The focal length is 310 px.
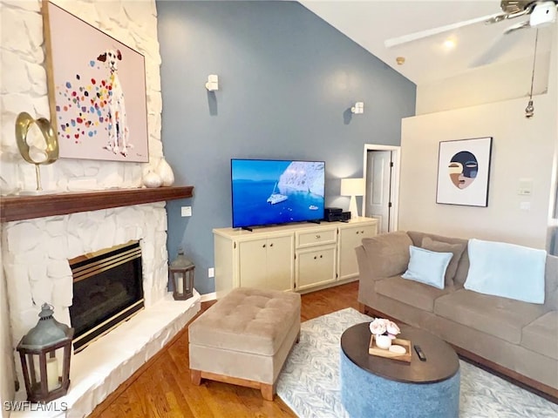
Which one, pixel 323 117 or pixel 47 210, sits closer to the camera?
pixel 47 210

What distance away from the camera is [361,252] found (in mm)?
3244

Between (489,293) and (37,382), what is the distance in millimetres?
3242

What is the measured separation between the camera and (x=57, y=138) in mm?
1983

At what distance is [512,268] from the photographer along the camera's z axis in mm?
2547

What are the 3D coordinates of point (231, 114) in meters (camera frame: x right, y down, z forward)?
(-0.55, -1.10, 3.63)

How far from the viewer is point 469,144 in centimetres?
438

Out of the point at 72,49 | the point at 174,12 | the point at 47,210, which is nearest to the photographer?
the point at 47,210

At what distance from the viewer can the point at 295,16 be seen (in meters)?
4.00

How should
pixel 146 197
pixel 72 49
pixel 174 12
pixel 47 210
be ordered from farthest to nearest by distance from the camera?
pixel 174 12, pixel 146 197, pixel 72 49, pixel 47 210

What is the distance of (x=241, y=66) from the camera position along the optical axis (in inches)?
144

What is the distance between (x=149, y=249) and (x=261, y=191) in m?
1.36

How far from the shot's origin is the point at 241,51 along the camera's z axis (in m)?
3.63

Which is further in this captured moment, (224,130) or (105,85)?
(224,130)

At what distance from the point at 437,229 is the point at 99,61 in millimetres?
4811

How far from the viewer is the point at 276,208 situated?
3787 mm

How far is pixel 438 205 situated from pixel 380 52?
2.50m

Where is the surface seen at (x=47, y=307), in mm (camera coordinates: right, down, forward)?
(-1346, 575, 1812)

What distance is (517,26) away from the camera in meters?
2.20

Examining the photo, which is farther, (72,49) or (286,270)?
(286,270)

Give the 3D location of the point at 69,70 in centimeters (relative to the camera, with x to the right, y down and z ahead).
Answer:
(-142, -94, 211)

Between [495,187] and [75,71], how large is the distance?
4.77 metres

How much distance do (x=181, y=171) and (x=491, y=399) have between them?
127 inches
